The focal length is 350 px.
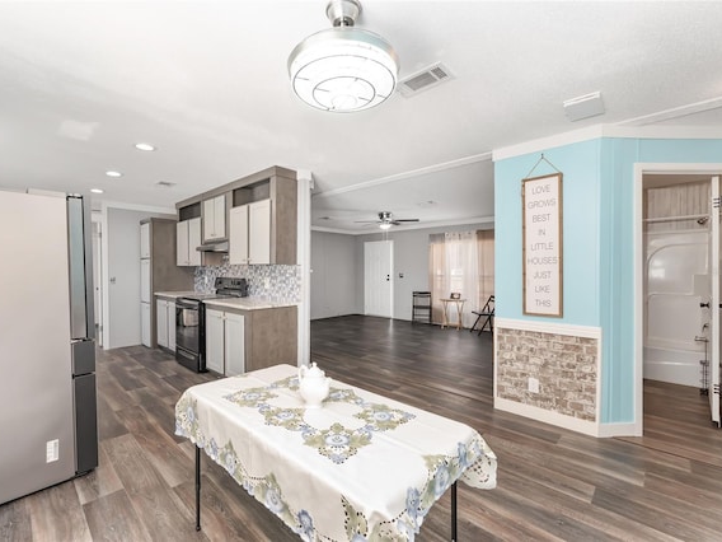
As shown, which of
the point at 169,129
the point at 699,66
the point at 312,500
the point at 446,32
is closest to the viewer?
the point at 312,500

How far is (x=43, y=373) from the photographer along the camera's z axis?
1982mm

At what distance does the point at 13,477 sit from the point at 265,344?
7.14 ft

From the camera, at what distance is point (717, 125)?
274 cm

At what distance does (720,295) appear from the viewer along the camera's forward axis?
3018 mm

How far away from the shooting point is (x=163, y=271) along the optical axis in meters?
5.63

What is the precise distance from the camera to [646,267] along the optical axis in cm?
442

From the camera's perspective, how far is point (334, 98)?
1579 mm

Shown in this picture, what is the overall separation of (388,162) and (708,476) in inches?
135

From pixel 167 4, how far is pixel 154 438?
2.88 metres

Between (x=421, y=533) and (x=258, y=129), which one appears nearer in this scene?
(x=421, y=533)

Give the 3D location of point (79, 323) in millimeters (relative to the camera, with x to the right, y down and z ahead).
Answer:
(-1797, 336, 2137)

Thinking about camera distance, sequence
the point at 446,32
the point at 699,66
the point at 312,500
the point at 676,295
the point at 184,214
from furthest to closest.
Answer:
the point at 184,214 > the point at 676,295 > the point at 699,66 > the point at 446,32 > the point at 312,500

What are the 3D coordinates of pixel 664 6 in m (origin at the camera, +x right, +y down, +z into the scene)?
(1.29, -1.13, 1.52)

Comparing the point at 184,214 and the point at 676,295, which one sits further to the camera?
the point at 184,214

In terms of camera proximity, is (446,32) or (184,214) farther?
(184,214)

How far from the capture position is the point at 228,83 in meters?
2.07

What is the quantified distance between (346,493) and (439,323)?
7618 mm

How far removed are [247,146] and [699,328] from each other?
209 inches

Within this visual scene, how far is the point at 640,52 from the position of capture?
184 centimetres

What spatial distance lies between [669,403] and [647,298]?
4.63 ft

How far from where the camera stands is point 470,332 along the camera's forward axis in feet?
24.3

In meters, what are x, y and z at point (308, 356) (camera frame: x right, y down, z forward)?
(-0.66, 1.06, 4.25)
